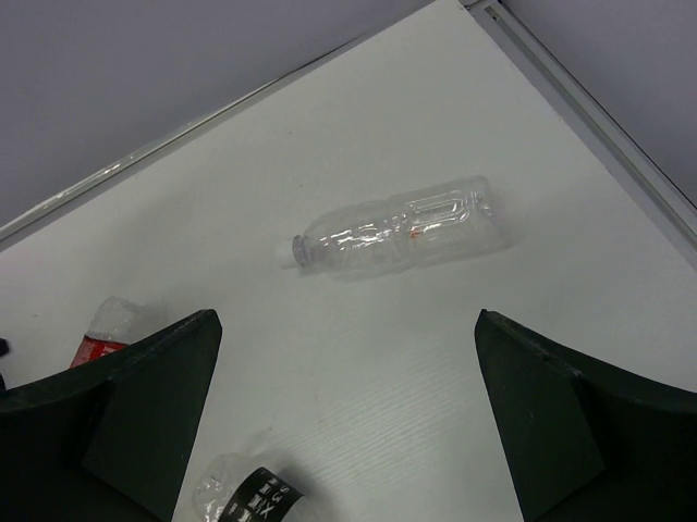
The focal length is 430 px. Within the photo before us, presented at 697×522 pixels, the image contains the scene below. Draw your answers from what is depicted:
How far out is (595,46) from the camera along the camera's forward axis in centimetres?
42.1

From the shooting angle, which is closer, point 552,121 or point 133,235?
point 552,121

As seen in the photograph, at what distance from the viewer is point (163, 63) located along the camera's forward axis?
0.54m

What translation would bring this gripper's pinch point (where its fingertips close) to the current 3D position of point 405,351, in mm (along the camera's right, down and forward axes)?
(55, 63, 239)

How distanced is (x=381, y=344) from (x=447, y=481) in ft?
0.41

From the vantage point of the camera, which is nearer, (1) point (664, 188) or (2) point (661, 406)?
(2) point (661, 406)

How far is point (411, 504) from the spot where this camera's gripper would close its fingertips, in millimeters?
265

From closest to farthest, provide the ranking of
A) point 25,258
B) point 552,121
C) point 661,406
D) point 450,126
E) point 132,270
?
point 661,406 < point 552,121 < point 450,126 < point 132,270 < point 25,258

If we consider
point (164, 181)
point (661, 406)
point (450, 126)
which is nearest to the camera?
point (661, 406)

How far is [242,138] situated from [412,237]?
0.919 feet

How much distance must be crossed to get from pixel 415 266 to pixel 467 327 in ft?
0.25

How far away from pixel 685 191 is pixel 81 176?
762 mm

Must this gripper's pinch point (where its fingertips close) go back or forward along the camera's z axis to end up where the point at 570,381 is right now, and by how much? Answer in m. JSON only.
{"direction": "back", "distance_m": 0.065}

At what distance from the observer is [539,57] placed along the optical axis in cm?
47.2

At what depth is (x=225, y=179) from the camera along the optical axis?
546 mm

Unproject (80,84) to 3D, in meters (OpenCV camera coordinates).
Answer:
(-0.329, -0.218, 0.527)

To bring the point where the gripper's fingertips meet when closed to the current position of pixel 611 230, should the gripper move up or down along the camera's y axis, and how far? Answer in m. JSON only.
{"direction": "up", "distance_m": 0.046}

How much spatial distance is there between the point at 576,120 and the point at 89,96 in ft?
1.89

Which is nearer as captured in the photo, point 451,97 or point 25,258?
point 451,97

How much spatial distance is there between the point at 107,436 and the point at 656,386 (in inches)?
4.15

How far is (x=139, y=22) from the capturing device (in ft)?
1.61

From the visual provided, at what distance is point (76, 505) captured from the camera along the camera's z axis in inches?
2.95

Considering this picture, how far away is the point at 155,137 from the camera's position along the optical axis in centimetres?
62.8

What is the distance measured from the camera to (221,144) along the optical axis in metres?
0.57

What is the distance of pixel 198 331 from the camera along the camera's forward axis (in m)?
0.13

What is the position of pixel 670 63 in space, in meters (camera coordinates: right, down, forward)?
(0.266, -0.160, 0.346)

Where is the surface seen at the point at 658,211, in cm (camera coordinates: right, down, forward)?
(27.4, -4.2, 37.1)
